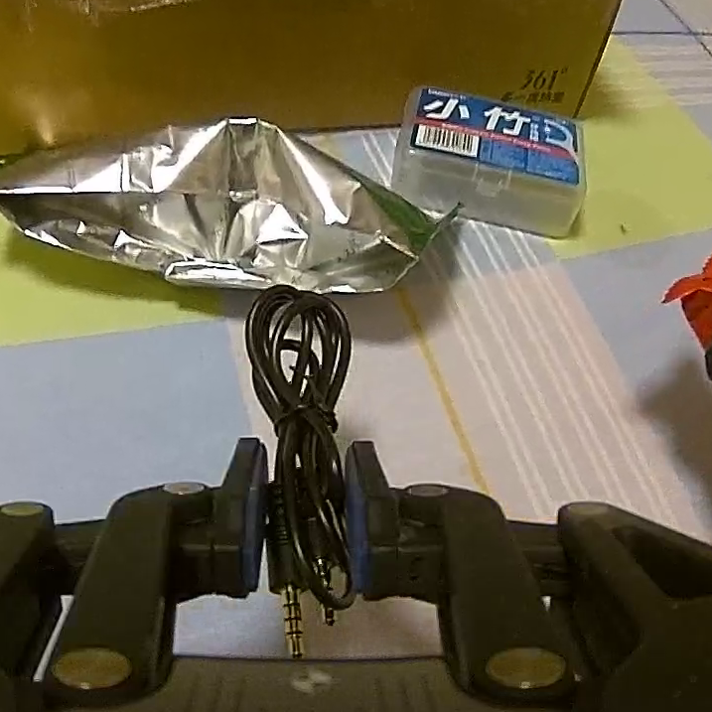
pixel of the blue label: (491, 159)
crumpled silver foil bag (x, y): (217, 209)
